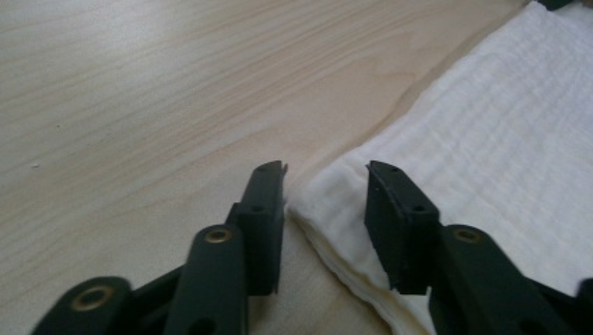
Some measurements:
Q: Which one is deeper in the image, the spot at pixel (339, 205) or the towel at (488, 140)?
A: the towel at (488, 140)
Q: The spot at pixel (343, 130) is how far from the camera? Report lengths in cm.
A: approx. 13 centimetres
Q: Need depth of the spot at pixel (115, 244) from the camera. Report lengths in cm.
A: approx. 9 centimetres
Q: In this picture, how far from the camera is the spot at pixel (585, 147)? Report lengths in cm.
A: approx. 16 centimetres
